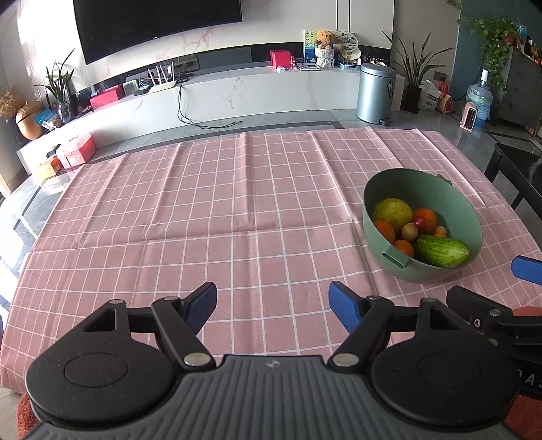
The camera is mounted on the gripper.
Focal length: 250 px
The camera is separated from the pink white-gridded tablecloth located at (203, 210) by 44 centimetres.
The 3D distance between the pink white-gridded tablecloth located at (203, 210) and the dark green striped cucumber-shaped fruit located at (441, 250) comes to 38 centimetres.
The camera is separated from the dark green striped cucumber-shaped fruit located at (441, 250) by 24 centimetres.
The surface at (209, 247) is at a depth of 39 centimetres.
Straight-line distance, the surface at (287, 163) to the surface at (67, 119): 206 centimetres.
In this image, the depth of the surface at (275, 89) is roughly 155 centimetres.
